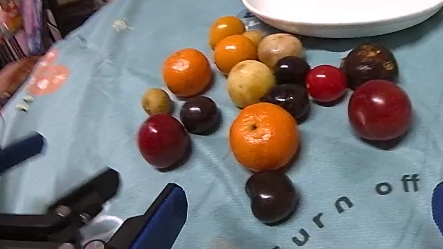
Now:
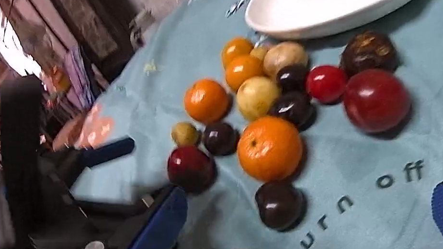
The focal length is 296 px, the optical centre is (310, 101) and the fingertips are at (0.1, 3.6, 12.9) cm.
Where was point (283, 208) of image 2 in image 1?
[278, 201]
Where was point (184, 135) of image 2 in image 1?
[157, 103]
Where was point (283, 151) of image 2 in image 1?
[283, 141]
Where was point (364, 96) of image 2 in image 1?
[377, 104]
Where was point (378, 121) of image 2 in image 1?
[384, 130]
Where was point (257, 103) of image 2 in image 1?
[253, 87]
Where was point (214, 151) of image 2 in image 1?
[191, 127]
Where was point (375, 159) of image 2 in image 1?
[374, 166]
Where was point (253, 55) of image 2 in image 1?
[247, 37]
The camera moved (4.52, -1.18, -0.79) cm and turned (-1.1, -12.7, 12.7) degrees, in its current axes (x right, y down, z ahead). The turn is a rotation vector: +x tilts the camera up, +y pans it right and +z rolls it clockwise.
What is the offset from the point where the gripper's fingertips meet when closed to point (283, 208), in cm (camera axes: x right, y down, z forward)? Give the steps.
Match in image 1: (278, 201)
Lens distortion: small
Corrected for the turn = (278, 201) rotated by (1.1, 12.7, -12.7) degrees = (366, 193)
Shift in x = 366 - 283 = 83 px
Pixels from centre = 366 - 310 = 56 px
Depth = (focal length × move right - pixels from centre × move ahead) / shift = (296 × 4.52 - 56 × (-0.79)) / 83 = (1337.92 - (-44.24)) / 83 = 1382.16 / 83 = 16.7 cm
Right of the camera ≈ -1.6 cm
Down from the camera ≈ 6.3 cm
From the fingertips = (right, down, depth) - fingertips = (-1.6, 6.3, 16.7) - (0.1, 3.6, 12.9) = (-1.7, 2.7, 3.8) cm
Is that point where the fingertips would close? no
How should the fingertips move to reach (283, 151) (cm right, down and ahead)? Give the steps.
Match in image 1: (283, 141)
Lens distortion: small
Corrected for the turn = (283, 141) rotated by (1.1, 12.7, -12.7) degrees = (357, 133)
Shift in x = 357 - 283 = 74 px
Pixels from centre = 357 - 310 = 47 px
Depth = (focal length × move right - pixels from centre × move ahead) / shift = (296 × 4.52 - 47 × (-0.79)) / 74 = (1337.92 - (-37.13)) / 74 = 1375.05 / 74 = 18.6 cm
Right of the camera = (x - centre x) × depth / focal length = (283 - 310) × 18.6 / 296 = -1.7 cm
Down from the camera = (y - centre y) × depth / focal length = (151 - 101) × 18.6 / 296 = 3.1 cm
From the fingertips = (right, down, depth) - fingertips = (-1.7, 3.1, 18.6) - (0.1, 3.6, 12.9) = (-1.8, -0.5, 5.7) cm
Is that point where the fingertips would close? no
